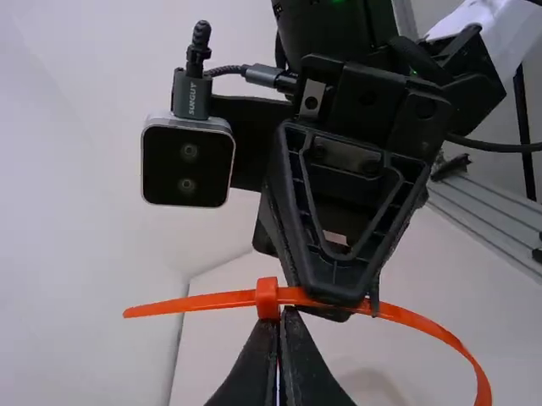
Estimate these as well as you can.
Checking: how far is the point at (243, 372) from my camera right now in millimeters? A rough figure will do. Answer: 61
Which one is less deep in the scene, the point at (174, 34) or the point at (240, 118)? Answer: point at (240, 118)
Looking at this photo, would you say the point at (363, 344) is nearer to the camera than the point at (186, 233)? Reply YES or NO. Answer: YES
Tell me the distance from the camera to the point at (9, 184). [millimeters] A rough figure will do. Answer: 518
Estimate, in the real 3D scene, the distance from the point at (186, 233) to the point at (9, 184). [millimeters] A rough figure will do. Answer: 457
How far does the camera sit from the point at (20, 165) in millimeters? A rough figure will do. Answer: 560
